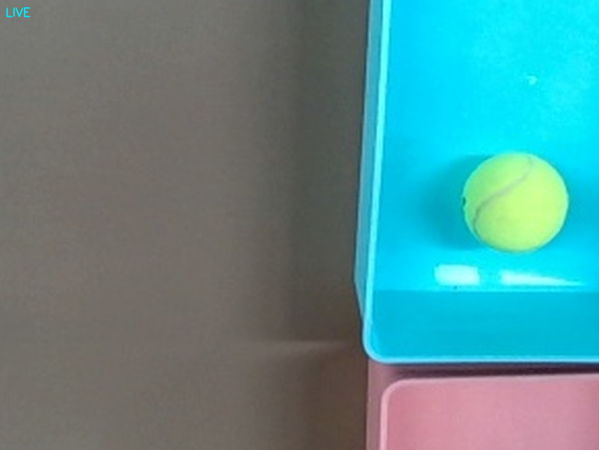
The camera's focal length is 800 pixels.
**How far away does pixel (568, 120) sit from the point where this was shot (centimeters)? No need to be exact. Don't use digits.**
Fifty-five centimetres

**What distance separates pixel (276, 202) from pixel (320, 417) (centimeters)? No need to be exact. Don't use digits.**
Seventeen centimetres

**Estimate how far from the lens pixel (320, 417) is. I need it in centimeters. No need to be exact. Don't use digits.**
Fifty-nine centimetres

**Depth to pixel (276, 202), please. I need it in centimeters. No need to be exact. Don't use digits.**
Fifty-five centimetres

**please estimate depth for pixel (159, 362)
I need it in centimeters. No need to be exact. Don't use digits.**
Fifty-seven centimetres

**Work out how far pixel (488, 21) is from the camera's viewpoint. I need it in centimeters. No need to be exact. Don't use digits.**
Fifty-three centimetres

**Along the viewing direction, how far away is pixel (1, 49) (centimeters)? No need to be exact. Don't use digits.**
Fifty-one centimetres

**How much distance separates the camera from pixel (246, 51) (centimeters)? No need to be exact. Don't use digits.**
Fifty-two centimetres

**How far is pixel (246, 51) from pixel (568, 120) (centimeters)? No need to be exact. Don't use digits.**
Twenty-two centimetres

